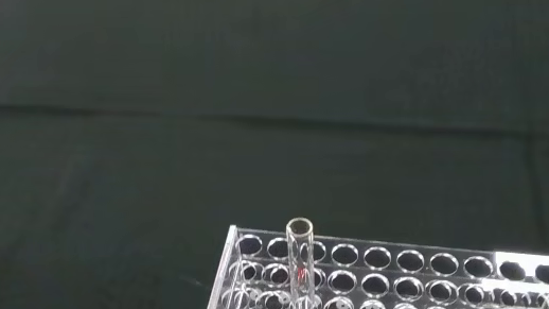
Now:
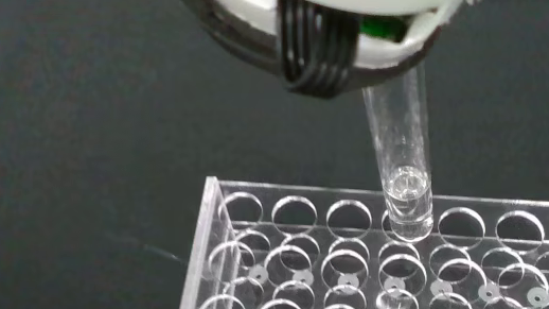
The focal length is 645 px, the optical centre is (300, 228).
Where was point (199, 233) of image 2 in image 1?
[224, 252]
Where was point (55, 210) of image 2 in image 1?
[124, 251]
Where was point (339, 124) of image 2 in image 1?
[312, 203]
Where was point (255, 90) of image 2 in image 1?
[258, 181]
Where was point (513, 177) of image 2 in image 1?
[423, 239]
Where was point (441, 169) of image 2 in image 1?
[377, 232]
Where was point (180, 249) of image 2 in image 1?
[206, 276]
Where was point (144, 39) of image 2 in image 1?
[185, 147]
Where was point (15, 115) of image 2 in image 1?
[98, 192]
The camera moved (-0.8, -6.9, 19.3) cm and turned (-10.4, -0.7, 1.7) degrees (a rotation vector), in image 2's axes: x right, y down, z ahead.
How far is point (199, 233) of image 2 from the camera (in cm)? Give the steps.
In image 1: (224, 252)
Lens distortion: small
With the camera's turn undone = (224, 252) rotated by (10.4, 0.7, -1.7) degrees = (230, 136)
Shift in y = 136 − 233 = -97 px
Pixels from centre = 136 − 228 = -92 px
Depth = (focal length × move down − pixels from centre × move ahead) / shift = (645 × (-6.9) − (-92) × 19.3) / (-97) = (-4450.5 − (-1775.6)) / (-97) = -2674.9 / (-97) = 27.6 cm
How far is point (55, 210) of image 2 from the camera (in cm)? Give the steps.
In image 1: (124, 251)
Lens distortion: small
With the camera's turn undone = (124, 251) rotated by (10.4, 0.7, -1.7) degrees = (130, 139)
Shift in x = 130 − 55 = 75 px
Pixels from centre = 130 − 300 = -170 px
Depth = (focal length × move right − pixels from centre × move ahead) / shift = (645 × (-0.8) − (-170) × 19.3) / 75 = (-516 − (-3281)) / 75 = 2765 / 75 = 36.9 cm
